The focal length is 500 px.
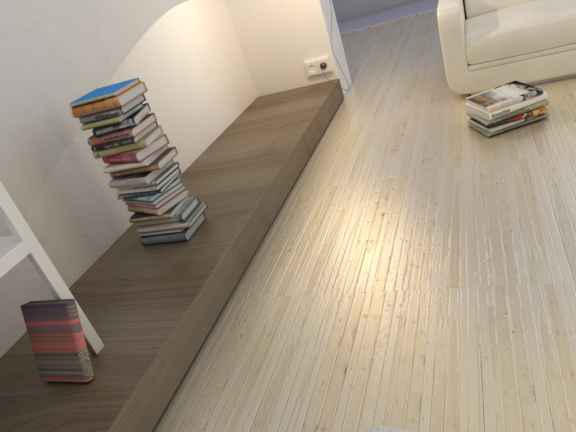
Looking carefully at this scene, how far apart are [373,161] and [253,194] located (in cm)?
74

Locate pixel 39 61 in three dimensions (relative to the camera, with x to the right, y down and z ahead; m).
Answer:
(-1.07, -0.67, 2.14)

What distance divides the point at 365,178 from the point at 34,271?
1598 millimetres

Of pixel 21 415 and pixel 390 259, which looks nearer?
pixel 21 415

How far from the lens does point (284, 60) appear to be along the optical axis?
154 inches

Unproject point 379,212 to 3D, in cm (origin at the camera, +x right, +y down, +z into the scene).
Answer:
(41, -2, 225)

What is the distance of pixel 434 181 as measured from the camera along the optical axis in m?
2.34

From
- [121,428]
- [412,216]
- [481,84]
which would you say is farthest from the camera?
[481,84]

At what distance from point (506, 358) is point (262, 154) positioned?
1.85 meters

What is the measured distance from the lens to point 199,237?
220cm

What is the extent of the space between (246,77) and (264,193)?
187cm

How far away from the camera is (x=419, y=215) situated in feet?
6.98

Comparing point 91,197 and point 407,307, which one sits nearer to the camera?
point 407,307

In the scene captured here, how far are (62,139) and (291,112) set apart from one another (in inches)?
65.2

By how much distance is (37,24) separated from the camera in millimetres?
2158

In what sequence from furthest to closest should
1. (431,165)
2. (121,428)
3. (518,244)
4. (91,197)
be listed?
(431,165) → (91,197) → (518,244) → (121,428)

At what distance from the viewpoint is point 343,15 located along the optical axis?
7.14 m

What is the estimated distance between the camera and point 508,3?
3244 mm

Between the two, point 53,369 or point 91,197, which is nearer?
point 53,369

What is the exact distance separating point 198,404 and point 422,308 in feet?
2.56

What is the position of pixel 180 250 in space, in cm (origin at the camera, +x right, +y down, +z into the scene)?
(-46, 15, 215)

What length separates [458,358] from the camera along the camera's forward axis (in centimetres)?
142

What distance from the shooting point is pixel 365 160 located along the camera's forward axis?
9.16ft
